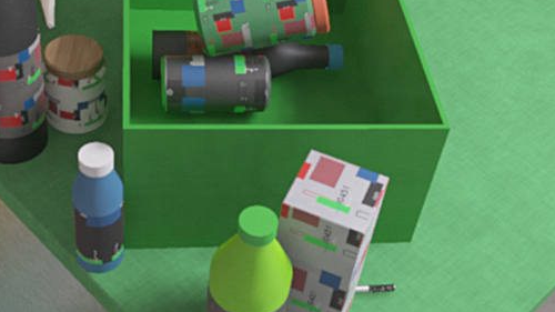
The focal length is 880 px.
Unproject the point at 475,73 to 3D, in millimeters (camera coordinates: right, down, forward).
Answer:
(260, -108, 1156)

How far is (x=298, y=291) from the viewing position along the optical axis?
0.77m

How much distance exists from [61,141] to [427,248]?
41.9cm

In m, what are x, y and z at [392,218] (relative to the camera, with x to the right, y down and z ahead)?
(0.118, 0.064, 0.909)

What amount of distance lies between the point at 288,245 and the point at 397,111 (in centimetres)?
28.6

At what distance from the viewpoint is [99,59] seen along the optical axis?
946 millimetres

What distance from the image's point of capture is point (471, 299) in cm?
90.0

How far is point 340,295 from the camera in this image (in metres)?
0.76

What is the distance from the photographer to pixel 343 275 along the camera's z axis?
737 millimetres

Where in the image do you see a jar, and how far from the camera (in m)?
[74,83], 0.940 m

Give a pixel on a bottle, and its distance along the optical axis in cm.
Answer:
(245, 304), 70.1 cm

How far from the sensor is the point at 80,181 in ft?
2.60

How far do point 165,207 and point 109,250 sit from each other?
6.8 cm

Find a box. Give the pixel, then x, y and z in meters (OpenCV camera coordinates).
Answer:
(325, 248), at (0.039, 0.075, 0.722)

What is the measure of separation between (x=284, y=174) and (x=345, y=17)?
0.42 meters

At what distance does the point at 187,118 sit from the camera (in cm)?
103.1

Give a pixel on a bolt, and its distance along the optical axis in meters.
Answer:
(374, 288), 0.885 meters

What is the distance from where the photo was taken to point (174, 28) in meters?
1.15
